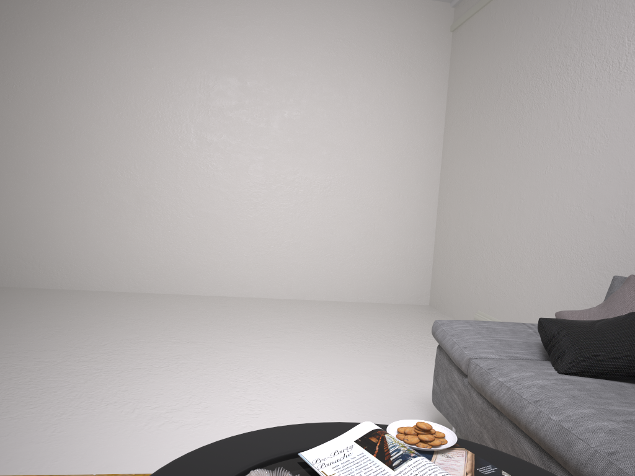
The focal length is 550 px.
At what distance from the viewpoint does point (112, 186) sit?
5319 mm

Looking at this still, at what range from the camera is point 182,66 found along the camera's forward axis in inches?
211

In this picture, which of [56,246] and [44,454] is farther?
[56,246]

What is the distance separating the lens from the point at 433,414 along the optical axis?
274 cm

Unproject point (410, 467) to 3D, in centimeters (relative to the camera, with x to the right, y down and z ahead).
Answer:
(14, 45, 109)

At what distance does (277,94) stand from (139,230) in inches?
75.6

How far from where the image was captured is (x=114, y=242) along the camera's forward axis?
5.36m

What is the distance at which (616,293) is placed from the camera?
237cm

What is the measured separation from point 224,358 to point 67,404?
105cm

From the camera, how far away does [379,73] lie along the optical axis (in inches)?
224

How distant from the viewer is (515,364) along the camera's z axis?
2.03m

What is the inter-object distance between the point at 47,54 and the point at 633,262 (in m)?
5.18

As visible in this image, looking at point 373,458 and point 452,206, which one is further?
point 452,206

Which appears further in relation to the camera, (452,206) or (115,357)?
(452,206)

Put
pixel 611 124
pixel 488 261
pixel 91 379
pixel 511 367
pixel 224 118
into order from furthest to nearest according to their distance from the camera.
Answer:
1. pixel 224 118
2. pixel 488 261
3. pixel 611 124
4. pixel 91 379
5. pixel 511 367

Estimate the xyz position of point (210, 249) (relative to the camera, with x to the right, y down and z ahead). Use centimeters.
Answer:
(-130, 11, 552)

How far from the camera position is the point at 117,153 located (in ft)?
17.4

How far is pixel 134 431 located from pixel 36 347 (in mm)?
1472

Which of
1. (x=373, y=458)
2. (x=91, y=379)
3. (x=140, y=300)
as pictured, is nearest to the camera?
(x=373, y=458)

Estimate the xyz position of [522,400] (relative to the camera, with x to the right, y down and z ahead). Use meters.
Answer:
(0.58, 0.51, 1.75)

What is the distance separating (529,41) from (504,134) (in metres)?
0.73

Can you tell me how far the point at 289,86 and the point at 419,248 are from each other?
7.11ft

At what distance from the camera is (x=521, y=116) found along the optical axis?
4.22 metres
